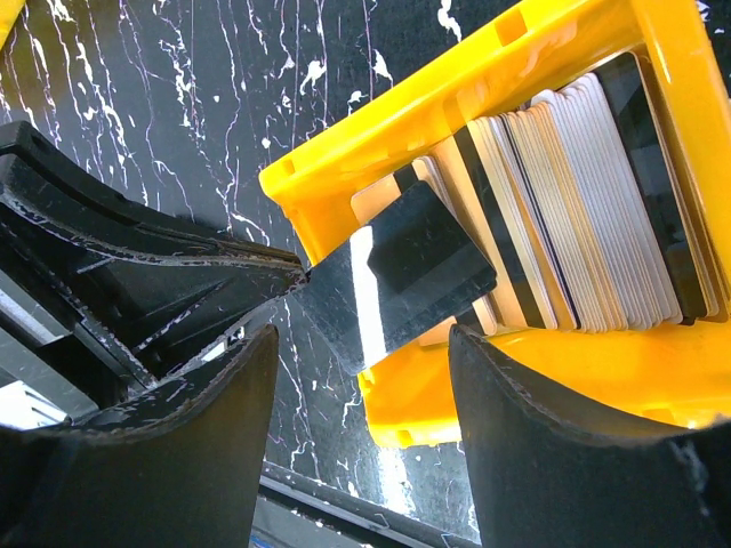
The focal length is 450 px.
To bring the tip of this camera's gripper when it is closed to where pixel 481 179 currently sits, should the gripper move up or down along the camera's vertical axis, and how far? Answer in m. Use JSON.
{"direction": "up", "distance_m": 0.058}

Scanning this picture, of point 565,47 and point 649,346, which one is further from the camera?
point 649,346

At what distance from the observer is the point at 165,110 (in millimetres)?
315

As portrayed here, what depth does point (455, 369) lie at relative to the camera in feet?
0.457

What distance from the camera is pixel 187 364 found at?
0.632ft

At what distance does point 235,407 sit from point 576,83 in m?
0.140

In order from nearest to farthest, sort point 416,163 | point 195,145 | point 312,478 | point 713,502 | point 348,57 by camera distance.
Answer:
point 713,502
point 416,163
point 348,57
point 195,145
point 312,478

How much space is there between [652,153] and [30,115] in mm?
523

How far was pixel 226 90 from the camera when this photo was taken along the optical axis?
0.278 m

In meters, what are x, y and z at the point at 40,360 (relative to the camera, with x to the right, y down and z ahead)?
(-0.107, 0.026, 0.143)

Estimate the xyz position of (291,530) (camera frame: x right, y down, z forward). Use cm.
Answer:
(-7.0, 22.3, 39.4)

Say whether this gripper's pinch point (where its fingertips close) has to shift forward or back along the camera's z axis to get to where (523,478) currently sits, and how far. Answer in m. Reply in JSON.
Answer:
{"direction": "back", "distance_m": 0.070}

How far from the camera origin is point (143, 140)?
1.118 ft

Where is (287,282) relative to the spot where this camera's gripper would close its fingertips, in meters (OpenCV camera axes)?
(-0.035, -0.018, 0.048)

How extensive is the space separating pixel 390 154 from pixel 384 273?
5.3 cm

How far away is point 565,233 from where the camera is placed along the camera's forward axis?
15.9cm

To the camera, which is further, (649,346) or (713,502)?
(649,346)

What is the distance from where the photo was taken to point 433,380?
0.196 meters

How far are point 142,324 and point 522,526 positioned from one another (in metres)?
0.151

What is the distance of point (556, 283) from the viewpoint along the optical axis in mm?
166

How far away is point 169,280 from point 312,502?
27.7 centimetres

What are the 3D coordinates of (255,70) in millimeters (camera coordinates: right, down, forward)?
(-67, -122, 260)

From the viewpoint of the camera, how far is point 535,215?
0.534ft

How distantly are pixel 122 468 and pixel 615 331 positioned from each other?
162 mm

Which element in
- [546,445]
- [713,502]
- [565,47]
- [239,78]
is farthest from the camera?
[239,78]

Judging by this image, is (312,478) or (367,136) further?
(312,478)

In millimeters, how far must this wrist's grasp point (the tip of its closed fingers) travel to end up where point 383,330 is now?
51
